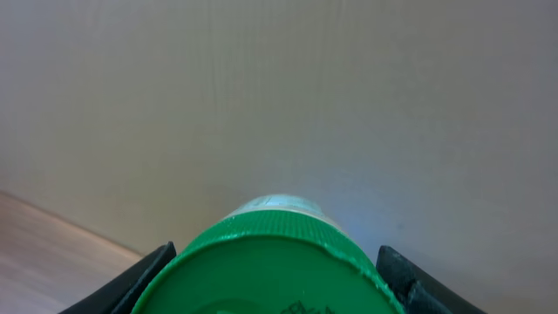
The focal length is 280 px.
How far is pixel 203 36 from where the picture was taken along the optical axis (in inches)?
8.72

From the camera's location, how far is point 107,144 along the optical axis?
34.6cm

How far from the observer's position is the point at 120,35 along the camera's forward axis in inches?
10.05

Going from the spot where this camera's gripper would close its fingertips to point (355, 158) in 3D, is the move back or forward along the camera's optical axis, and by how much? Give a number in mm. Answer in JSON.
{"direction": "forward", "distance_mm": 124}

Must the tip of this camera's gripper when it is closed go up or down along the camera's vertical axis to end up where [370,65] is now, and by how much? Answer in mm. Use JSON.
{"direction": "up", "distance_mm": 93}

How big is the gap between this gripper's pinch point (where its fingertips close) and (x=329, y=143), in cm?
14.1

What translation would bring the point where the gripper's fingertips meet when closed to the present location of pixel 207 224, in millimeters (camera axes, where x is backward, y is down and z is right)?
(-247, 48, -83)

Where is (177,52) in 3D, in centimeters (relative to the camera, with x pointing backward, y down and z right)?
(-23.9, -8.8, -8.4)

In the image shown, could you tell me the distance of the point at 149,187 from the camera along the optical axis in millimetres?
353

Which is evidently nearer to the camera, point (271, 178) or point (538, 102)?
point (538, 102)

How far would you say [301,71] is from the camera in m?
0.203

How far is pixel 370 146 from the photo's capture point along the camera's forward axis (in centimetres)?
20.9

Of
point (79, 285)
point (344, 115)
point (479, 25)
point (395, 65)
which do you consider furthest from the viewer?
point (79, 285)

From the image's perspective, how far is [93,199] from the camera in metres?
0.428

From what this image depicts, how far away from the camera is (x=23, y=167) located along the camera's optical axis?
0.474 meters

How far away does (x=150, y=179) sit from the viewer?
1.128ft

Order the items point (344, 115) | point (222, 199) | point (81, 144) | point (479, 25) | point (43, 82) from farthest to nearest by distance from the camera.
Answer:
point (81, 144)
point (43, 82)
point (222, 199)
point (344, 115)
point (479, 25)

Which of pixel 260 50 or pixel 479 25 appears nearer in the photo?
pixel 479 25

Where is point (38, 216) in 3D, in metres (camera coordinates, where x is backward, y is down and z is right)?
(-0.515, 0.111, -0.437)

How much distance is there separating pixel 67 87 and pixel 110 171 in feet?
0.370

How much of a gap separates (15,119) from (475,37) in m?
0.551

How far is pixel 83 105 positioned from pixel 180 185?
14.8cm

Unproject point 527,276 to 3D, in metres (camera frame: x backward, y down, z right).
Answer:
(-0.207, 0.088, 0.186)

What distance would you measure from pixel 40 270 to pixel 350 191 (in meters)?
0.475

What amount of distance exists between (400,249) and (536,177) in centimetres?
11.1

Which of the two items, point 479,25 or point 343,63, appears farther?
point 343,63

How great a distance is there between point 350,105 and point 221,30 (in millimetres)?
112
